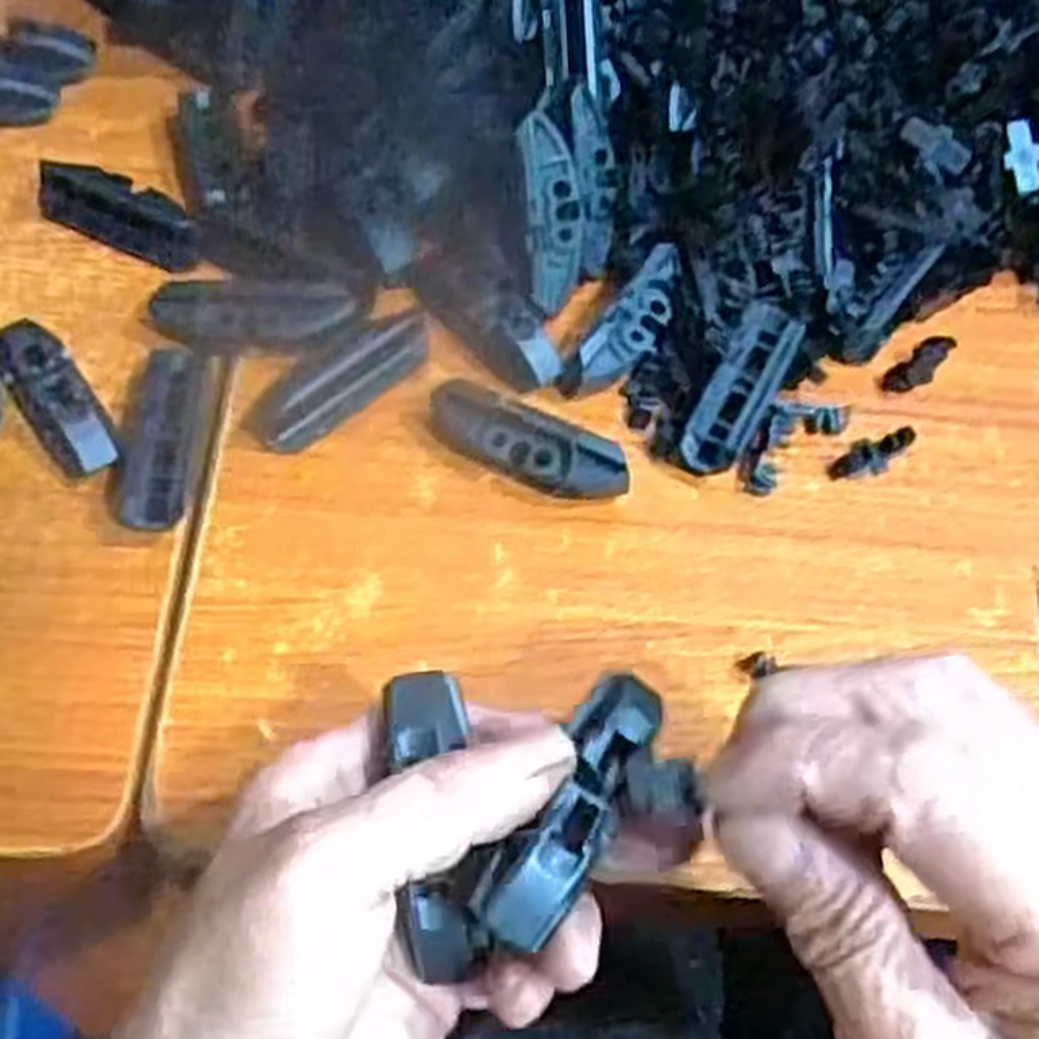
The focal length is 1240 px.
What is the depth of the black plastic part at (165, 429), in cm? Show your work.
Opposite edges: (175, 348), (144, 532)
Real size ~ 6.1 cm
Size in pixels = sqrt((175 - 144)**2 + (532 - 348)**2) = 187 px
Depth = focal length * real size / size in pixels = 1240 * 6.1 / 187 = 40.4 cm
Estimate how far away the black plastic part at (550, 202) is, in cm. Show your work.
Opposite edges: (537, 110), (554, 317)
Real size ~ 7.5 cm
Size in pixels = sqrt((554 - 537)**2 + (317 - 110)**2) = 208 px
Depth = focal length * real size / size in pixels = 1240 * 7.5 / 208 = 44.7 cm
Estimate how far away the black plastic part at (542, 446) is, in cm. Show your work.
Opposite edges: (430, 405), (629, 488)
Real size ~ 7.1 cm
Size in pixels = sqrt((629 - 430)**2 + (488 - 405)**2) = 216 px
Depth = focal length * real size / size in pixels = 1240 * 7.1 / 216 = 40.8 cm
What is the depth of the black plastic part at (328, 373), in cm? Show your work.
Opposite edges: (256, 438), (426, 319)
Real size ~ 7.2 cm
Size in pixels = sqrt((426 - 256)**2 + (438 - 319)**2) = 208 px
Depth = focal length * real size / size in pixels = 1240 * 7.2 / 208 = 42.9 cm
